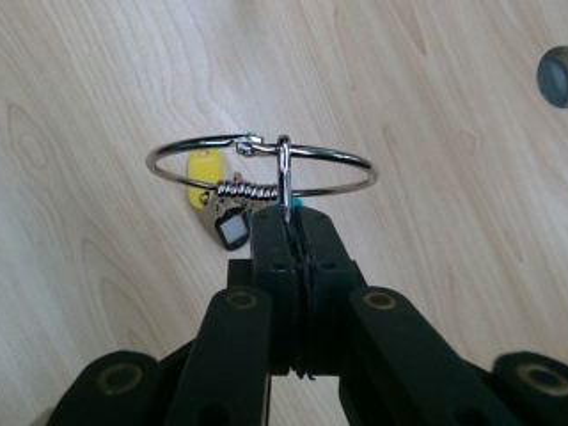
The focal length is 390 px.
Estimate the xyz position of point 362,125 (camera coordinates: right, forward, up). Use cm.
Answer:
(5.6, 28.2, 6.3)

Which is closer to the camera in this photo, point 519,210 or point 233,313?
point 233,313

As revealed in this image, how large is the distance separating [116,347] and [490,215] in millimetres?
287

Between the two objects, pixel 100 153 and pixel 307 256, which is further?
pixel 100 153

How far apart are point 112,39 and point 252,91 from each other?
0.097 meters

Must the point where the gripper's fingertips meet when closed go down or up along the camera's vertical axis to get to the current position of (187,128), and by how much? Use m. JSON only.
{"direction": "up", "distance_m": 0.063}

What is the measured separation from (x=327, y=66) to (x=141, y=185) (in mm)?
153

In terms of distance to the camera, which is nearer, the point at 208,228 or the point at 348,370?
the point at 348,370

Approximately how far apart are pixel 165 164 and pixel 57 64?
92mm

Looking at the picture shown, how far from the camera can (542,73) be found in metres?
0.317

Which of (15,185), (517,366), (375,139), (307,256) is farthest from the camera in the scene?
(375,139)

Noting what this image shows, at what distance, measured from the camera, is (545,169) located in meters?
0.317

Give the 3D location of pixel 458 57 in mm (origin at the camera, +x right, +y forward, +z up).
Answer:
(130, 299, 117)

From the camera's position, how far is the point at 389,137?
28.7 cm

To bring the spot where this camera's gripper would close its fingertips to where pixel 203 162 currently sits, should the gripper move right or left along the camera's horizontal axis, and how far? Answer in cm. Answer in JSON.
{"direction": "left", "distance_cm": 5.4}

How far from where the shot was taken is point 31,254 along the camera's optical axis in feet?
0.758

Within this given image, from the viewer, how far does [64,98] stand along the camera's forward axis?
0.235 meters

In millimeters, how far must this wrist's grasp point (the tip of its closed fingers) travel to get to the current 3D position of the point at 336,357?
41

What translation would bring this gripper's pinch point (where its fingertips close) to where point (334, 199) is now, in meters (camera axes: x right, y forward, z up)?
(0.036, 0.165, 0.016)

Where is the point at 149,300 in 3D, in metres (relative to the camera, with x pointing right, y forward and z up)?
(-0.089, 0.249, -0.058)

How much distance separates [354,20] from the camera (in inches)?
11.01

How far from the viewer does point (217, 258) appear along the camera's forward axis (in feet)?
0.848

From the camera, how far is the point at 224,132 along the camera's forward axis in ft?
0.849

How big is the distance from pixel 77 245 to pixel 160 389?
216 mm

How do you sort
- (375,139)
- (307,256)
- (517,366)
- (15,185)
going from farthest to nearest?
(375,139) > (15,185) > (307,256) > (517,366)

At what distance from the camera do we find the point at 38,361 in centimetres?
23.3

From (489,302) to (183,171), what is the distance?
0.249 metres
